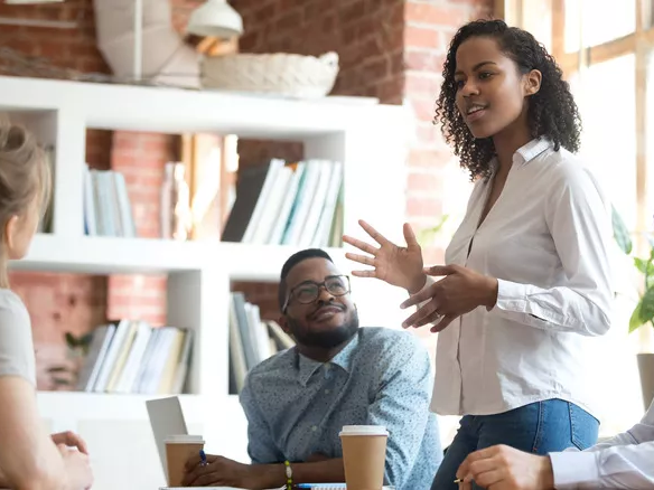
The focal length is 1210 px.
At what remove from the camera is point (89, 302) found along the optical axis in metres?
6.47

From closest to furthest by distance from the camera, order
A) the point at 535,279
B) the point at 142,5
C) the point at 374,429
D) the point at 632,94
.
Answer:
1. the point at 374,429
2. the point at 535,279
3. the point at 632,94
4. the point at 142,5

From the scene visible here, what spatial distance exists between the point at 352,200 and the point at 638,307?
48.0 inches

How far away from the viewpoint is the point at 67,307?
21.0 feet

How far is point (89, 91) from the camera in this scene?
3904mm

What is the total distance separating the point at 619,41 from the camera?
381 centimetres

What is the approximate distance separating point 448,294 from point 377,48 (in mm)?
2544

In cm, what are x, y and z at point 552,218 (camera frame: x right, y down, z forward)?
(41, -5, 220)

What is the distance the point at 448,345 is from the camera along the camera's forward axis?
7.68 ft

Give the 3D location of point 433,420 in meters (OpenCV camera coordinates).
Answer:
(0.26, 0.43, 2.96)

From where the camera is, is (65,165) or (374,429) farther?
(65,165)

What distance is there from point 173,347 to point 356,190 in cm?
82

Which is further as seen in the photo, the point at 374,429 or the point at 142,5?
the point at 142,5

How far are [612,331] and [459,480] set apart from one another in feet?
6.71

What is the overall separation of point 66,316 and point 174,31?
1656 mm

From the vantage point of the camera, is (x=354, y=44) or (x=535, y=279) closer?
(x=535, y=279)

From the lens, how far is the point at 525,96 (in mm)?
2387

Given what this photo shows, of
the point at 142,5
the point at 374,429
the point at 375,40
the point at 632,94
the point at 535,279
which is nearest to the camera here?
the point at 374,429

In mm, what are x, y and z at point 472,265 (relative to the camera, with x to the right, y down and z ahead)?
(276, 39, 2292)

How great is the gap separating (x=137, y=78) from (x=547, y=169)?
6.96 ft

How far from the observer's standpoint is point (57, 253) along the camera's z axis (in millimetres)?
3795

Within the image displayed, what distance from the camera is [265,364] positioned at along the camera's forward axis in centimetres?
316

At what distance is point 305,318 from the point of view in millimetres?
3022
